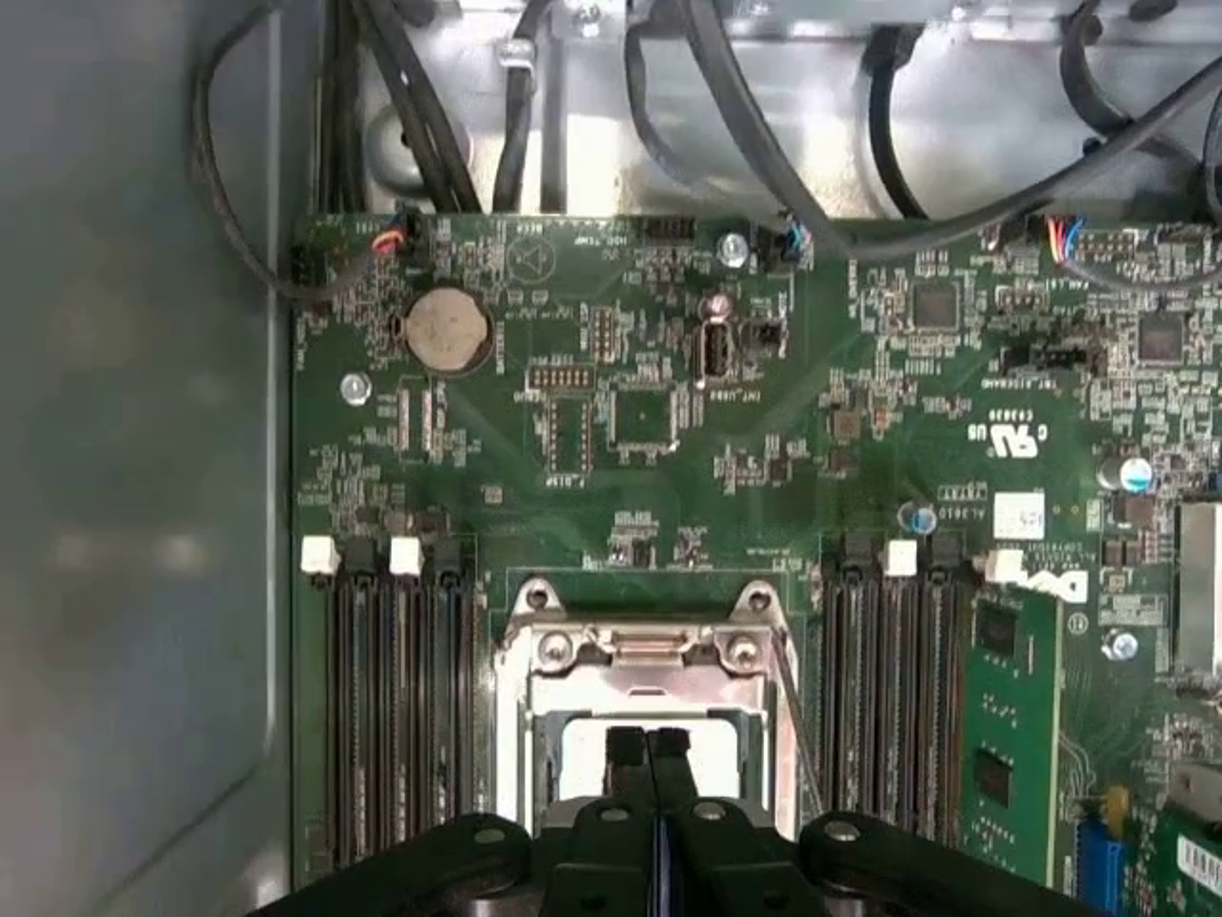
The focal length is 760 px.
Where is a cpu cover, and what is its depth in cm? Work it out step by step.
Pixel: (640, 660)
Endpoints: (496, 703), (800, 709)
Span in the image = √((800 − 496)² + (709 − 703)²) = 304 px
Physical span ≈ 7.6 cm
Distance from the camera = focal length × physical span / span in the image = 760 × 7.6 / 304 = 19.0 cm
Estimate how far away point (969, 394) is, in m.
0.19
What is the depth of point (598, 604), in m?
0.19
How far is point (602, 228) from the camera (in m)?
0.19
